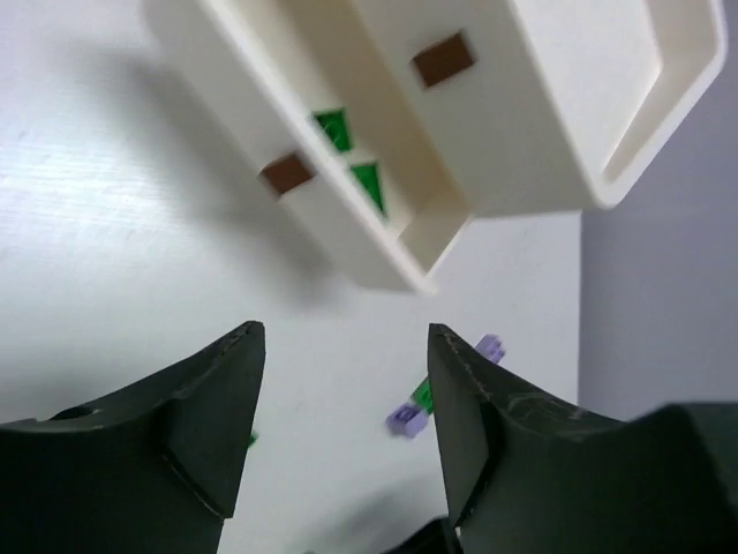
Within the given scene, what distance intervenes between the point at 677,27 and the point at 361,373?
0.405 m

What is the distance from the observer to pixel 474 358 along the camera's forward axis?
0.109 m

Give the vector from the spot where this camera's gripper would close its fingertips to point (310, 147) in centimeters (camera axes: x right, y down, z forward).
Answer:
(-2.3, -9.3, 10.9)

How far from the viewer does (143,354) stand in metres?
0.352

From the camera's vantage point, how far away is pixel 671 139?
2.291ft

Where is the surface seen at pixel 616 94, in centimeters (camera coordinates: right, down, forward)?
(18.1, -13.2, 31.6)

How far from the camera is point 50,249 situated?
0.313 meters

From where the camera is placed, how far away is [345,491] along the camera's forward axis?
1.565ft

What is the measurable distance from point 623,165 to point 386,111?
17.7 centimetres

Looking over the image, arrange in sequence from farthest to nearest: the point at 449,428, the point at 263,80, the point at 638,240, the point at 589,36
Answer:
the point at 638,240, the point at 589,36, the point at 263,80, the point at 449,428

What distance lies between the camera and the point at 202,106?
1.230 feet

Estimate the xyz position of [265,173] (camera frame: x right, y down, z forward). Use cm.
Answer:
(-5.9, -6.7, 28.3)

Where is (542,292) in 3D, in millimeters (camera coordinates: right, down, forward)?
(286, 18, 708)

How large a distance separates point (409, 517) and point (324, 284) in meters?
0.306

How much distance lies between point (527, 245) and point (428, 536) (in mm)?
437

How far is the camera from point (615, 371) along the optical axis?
768 millimetres

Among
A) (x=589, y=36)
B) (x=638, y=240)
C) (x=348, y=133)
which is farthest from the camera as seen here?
(x=638, y=240)

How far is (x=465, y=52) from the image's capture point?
245 mm

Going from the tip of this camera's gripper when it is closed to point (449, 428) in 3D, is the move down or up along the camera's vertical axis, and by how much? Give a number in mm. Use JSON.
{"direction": "down", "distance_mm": 20}

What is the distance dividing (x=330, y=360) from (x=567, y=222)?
1.671 feet

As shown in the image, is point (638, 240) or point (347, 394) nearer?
point (347, 394)

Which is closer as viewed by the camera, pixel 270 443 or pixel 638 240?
pixel 270 443

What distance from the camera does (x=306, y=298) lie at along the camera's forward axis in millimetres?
443

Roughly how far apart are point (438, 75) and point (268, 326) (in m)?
0.259

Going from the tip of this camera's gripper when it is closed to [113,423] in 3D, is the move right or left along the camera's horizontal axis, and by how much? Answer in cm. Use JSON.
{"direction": "left", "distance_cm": 3.2}

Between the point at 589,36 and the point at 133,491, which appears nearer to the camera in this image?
the point at 133,491

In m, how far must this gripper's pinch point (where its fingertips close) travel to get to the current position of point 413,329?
0.392
